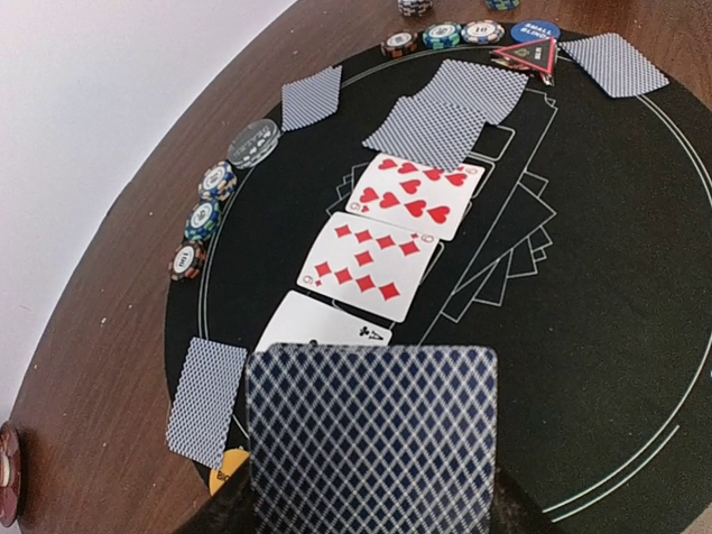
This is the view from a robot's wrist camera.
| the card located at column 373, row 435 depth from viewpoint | 6.9 centimeters |
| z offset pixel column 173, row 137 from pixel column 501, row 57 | 20.0 centimeters |
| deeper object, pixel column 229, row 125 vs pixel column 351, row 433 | Pixel column 229, row 125 |
